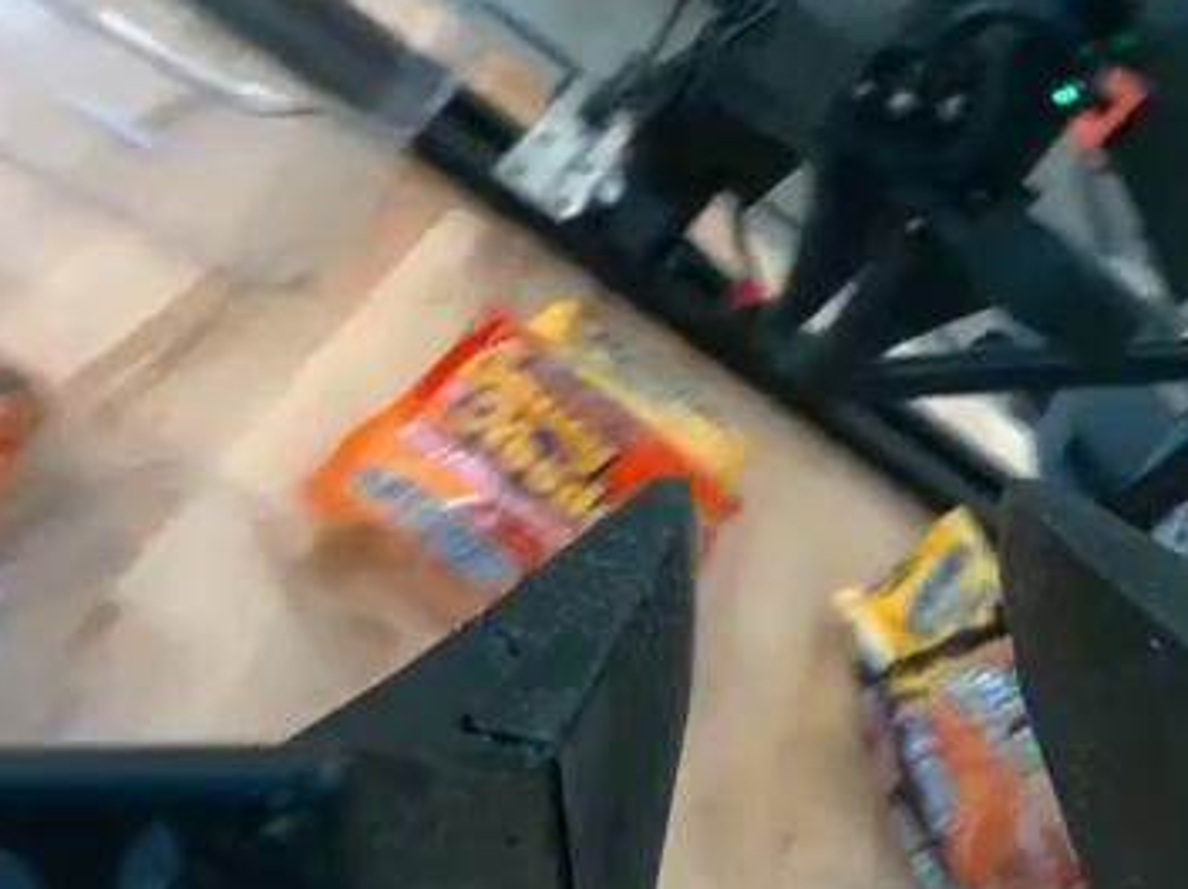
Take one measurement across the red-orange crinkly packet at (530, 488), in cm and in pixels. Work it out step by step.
Real size ≈ 10.5 cm
Endpoints: (437, 600), (608, 396)
Size in pixels = √((608 − 437)² + (600 − 396)²) = 266 px
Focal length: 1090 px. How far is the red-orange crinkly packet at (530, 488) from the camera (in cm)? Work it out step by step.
Distance from the camera = focal length × real size ÷ size in pixels = 1090 × 10.5 ÷ 266 = 43.0 cm
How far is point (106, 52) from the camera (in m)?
0.509
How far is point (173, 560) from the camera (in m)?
0.361
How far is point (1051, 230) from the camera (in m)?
0.327
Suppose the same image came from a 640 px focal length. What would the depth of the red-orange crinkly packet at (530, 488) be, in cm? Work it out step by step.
Distance from the camera = focal length × real size ÷ size in pixels = 640 × 10.5 ÷ 266 = 25.3 cm
